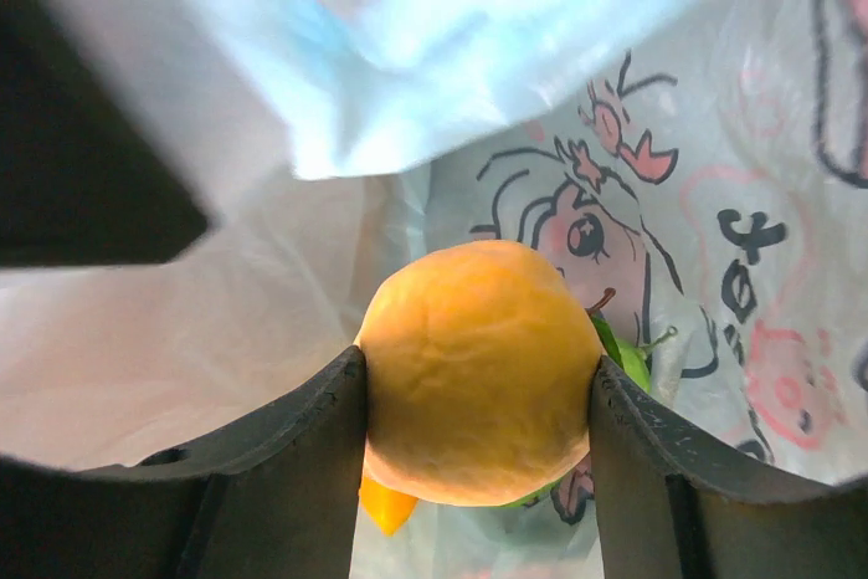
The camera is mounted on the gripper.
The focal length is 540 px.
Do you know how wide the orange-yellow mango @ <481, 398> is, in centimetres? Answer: 5.4 cm or so.
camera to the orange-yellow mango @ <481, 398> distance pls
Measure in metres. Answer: Close to 0.123 m.
